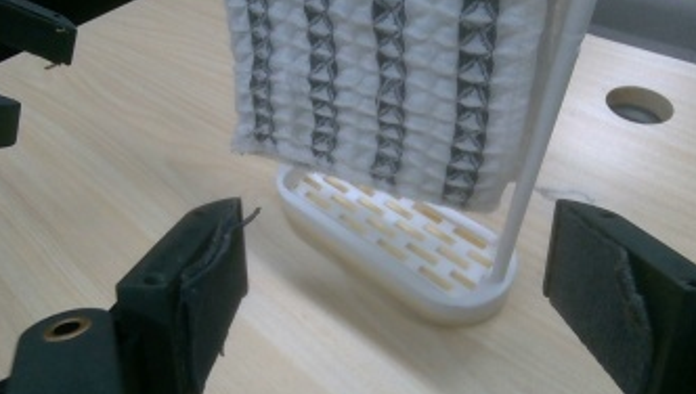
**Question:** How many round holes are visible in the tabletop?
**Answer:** One hole.

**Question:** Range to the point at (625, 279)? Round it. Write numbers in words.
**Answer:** Eight centimetres.

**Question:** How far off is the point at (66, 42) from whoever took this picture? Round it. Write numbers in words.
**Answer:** Twenty-four centimetres.

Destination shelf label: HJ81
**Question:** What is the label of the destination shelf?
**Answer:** The destination shelf label is HJ81.

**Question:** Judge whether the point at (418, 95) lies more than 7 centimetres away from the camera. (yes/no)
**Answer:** Yes.

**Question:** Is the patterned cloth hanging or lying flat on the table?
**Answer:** The patterned cloth is hanging.

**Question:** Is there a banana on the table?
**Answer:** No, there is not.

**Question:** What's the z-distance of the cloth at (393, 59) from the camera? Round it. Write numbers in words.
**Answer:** Seventeen centimetres.

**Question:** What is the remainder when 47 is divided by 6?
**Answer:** The remainder is 5.

